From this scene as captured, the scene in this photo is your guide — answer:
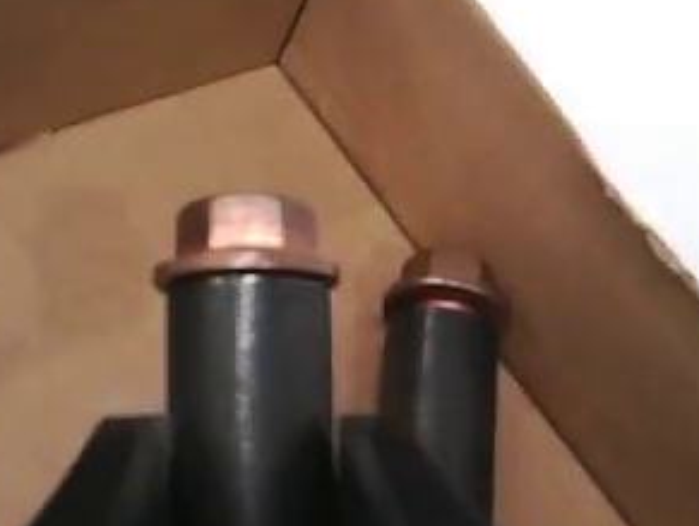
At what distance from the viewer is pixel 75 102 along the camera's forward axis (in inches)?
7.68

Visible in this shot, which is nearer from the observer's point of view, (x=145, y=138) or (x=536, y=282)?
(x=536, y=282)

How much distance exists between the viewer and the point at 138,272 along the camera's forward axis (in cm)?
19.7

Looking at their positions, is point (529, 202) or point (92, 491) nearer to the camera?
point (92, 491)

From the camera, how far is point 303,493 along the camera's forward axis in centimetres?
11.4

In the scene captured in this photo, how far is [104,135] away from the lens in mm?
207

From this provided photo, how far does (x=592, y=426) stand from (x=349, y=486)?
93mm

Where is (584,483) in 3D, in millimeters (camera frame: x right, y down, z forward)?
(37, 35, 198)

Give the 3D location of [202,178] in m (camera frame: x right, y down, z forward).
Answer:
(-0.026, -0.015, 0.210)

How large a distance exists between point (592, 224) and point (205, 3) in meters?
0.071

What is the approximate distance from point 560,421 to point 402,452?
0.313ft

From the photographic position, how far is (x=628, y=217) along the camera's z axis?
0.556ft

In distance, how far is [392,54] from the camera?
0.194 metres

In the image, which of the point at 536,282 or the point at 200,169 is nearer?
the point at 536,282

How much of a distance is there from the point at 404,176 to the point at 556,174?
3.5 cm

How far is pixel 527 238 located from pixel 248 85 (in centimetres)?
6.6

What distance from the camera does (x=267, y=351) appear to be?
0.379 ft

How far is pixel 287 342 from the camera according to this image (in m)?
0.117

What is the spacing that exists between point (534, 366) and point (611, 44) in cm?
10.5

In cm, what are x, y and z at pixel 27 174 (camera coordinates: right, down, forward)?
(-5.5, -1.5, 19.7)

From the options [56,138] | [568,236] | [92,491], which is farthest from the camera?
[56,138]

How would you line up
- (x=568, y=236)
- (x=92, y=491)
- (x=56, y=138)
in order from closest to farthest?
(x=92, y=491), (x=568, y=236), (x=56, y=138)

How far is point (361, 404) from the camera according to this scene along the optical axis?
197 mm
